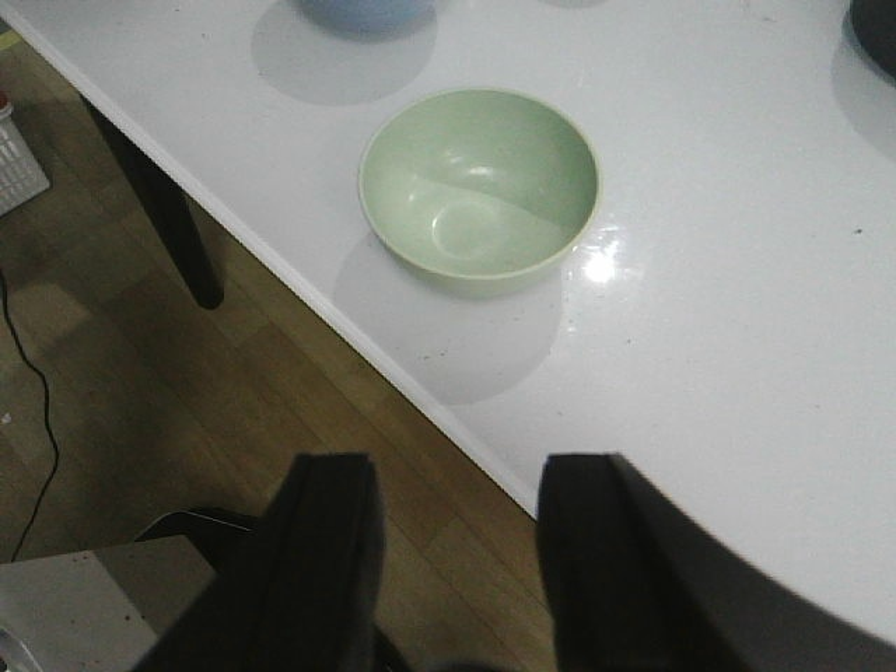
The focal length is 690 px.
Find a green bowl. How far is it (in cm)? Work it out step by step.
Location: (480, 188)
Endpoints: (405, 259), (553, 111)
Size in the image = √((553 − 405)² + (259 − 111)²) = 209 px
Real size ≈ 12.0 cm
Depth = focal length × real size / size in the image = 690 × 12.0 / 209 = 39.6 cm
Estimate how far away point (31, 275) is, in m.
1.264
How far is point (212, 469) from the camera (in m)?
1.097
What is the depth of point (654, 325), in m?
0.402
